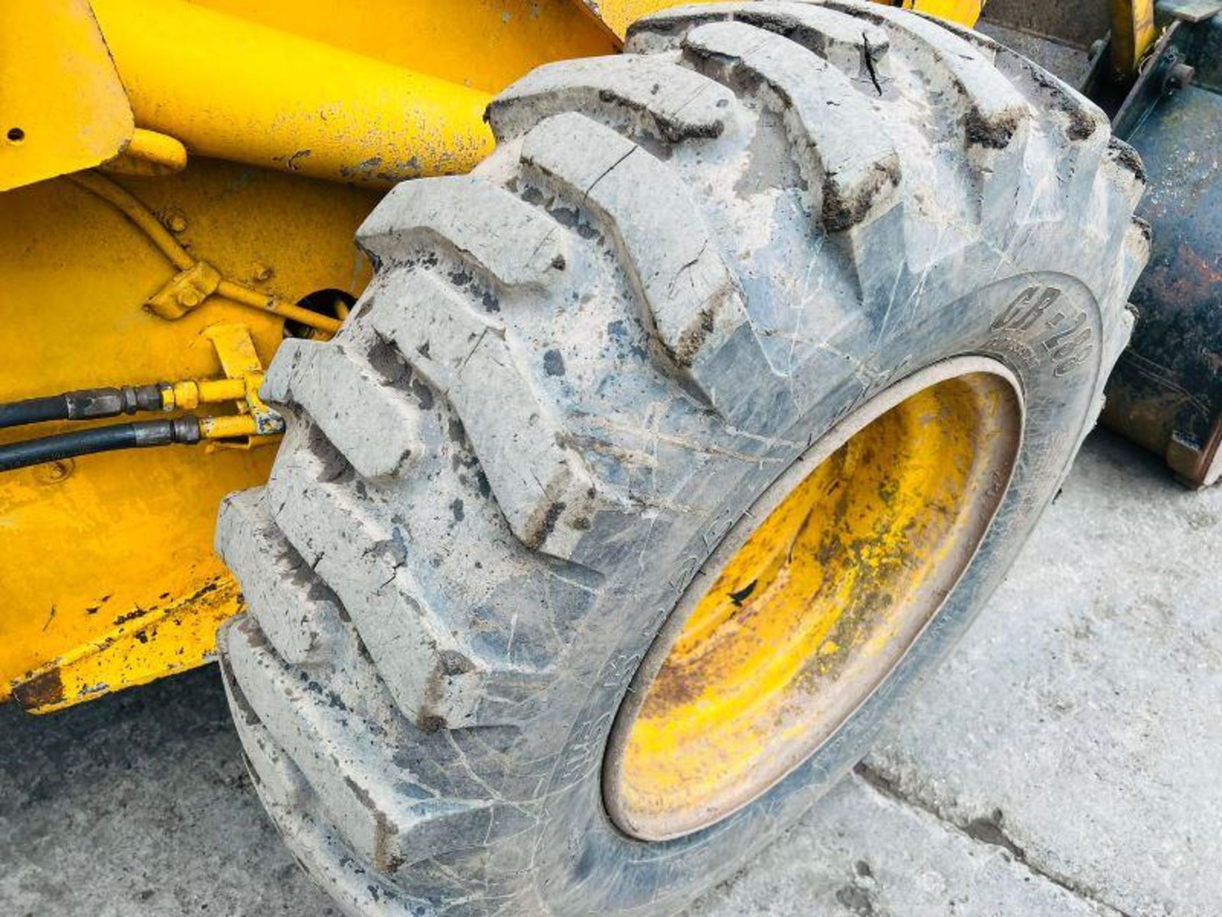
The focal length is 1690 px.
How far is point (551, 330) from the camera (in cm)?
128.2
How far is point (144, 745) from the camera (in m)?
1.910
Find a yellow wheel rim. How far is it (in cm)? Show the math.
Pixel: (813, 600)
Opposite edges: (622, 828), (1004, 369)
Span in the image = √((1004 − 622)² + (828 − 369)²) = 597 px
Actual span ≈ 64.0 cm
Depth = focal length × actual span / span in the image = 1690 × 64.0 / 597 = 181.2 cm
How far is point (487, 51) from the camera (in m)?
1.595
